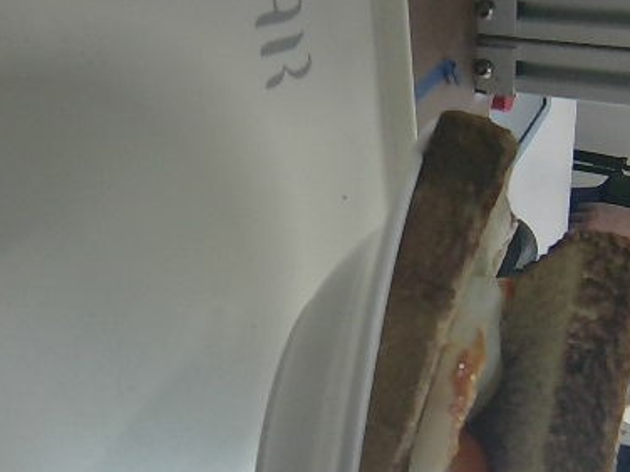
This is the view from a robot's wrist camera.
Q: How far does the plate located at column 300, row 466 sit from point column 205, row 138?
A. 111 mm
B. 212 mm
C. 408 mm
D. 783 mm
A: A
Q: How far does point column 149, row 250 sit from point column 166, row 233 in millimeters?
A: 8 mm
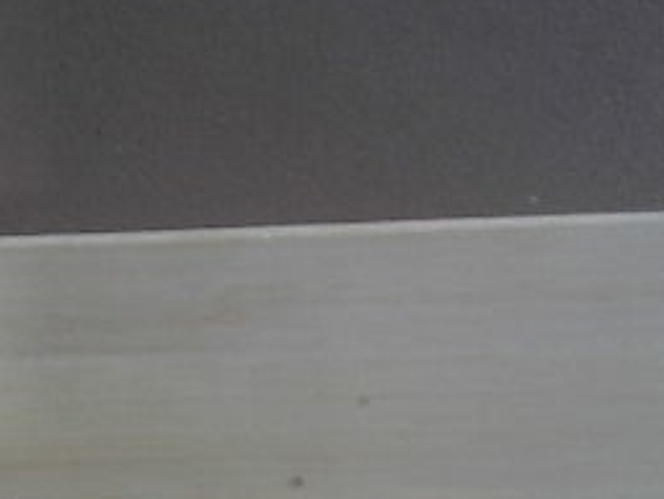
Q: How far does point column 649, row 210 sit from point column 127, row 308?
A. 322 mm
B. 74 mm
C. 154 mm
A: B
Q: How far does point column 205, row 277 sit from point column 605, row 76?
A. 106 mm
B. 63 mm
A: B
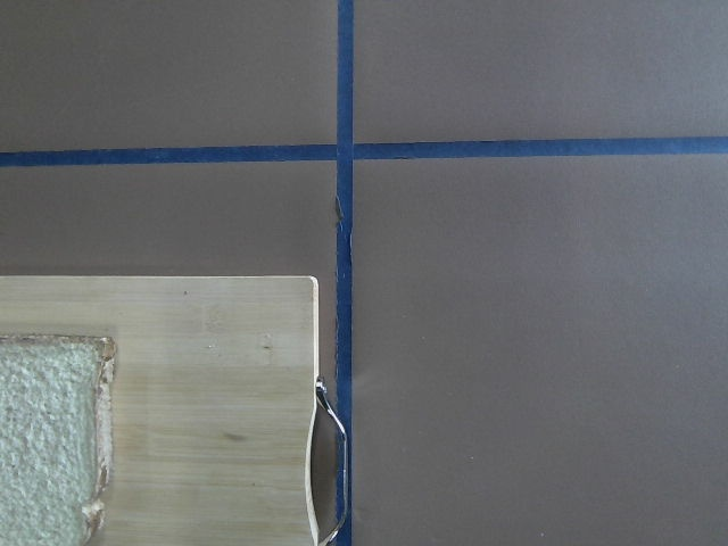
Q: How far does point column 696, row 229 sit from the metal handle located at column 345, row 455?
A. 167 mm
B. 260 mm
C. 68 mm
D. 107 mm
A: B
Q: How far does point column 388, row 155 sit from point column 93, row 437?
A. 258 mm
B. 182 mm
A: A
